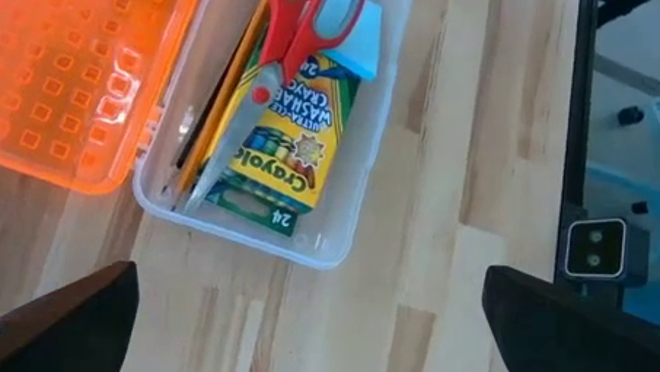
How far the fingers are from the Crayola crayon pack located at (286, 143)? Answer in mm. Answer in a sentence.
I estimate 187 millimeters.
